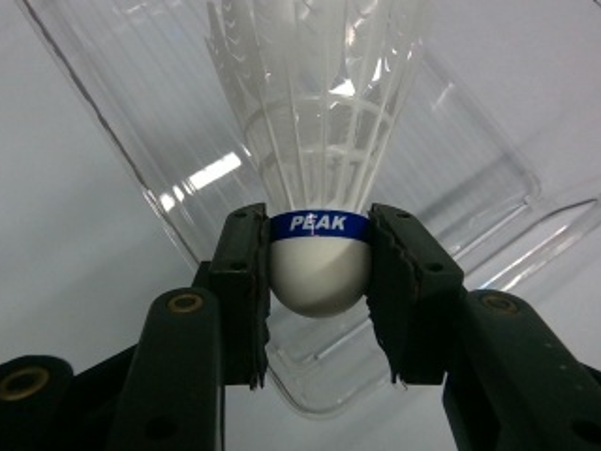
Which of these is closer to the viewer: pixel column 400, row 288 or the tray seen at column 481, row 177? It looks like pixel column 400, row 288 is nearer.
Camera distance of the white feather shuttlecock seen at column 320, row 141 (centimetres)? I'd say 9.0cm.
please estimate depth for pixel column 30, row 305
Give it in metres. The camera is 0.178m from pixel column 30, row 305.
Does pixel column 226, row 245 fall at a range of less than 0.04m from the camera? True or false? False
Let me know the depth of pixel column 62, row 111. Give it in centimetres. The depth is 19.5cm.
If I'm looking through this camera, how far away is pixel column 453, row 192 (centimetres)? Around 20.0cm.
